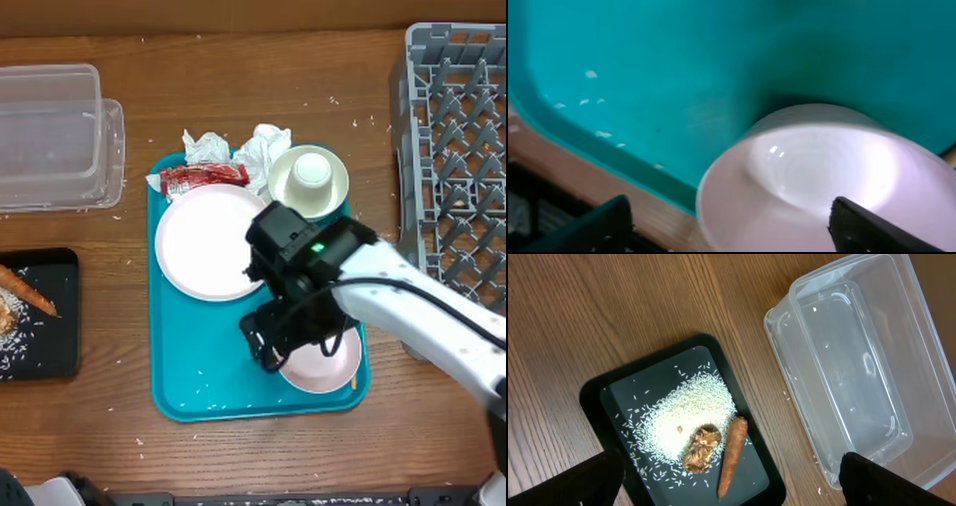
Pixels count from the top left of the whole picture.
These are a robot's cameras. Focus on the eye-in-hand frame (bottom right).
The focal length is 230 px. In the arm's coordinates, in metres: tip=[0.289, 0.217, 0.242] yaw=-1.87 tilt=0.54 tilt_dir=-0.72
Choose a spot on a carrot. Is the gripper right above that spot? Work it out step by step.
Carrot: pixel (732, 454)
Spot straight below the gripper: (691, 409)
Error right in the picture ≈ 0.057 m
Error up in the picture ≈ -0.063 m
Picture right, in the arm's axes = (cos(yaw), sin(yaw)) = (cos(-1.87), sin(-1.87)) = (-0.295, -0.956)
Picture up, in the arm's axes = (-sin(yaw), cos(yaw)) = (0.956, -0.295)
Move = error right * picture right + error up * picture up = 0.057 * (-0.295, -0.956) + (-0.063) * (0.956, -0.295) = (-0.077, -0.036) m
New position = tip + move = (0.289, 0.217) + (-0.077, -0.036) = (0.212, 0.181) m
Distance to move = sqrt((-0.077)^2 + (-0.036)^2) = 0.085 m
Lined up (within 0.02 m)? 0.085 >= 0.02, so no
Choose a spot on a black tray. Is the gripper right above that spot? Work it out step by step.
Black tray: pixel (644, 363)
Spot straight below the gripper: (691, 409)
Error right in the picture ≈ -0.066 m
Error up in the picture ≈ 0.065 m
Picture right, in the arm's axes = (cos(yaw), sin(yaw)) = (cos(-1.87), sin(-1.87)) = (-0.295, -0.956)
Picture up, in the arm's axes = (-sin(yaw), cos(yaw)) = (0.956, -0.295)
Move = error right * picture right + error up * picture up = -0.066 * (-0.295, -0.956) + 0.065 * (0.956, -0.295) = (0.082, 0.044) m
New position = tip + move = (0.289, 0.217) + (0.082, 0.044) = (0.371, 0.261) m
Distance to move = sqrt(0.082^2 + 0.044^2) = 0.093 m
Lined up (within 0.02 m)? 0.093 >= 0.02, so no
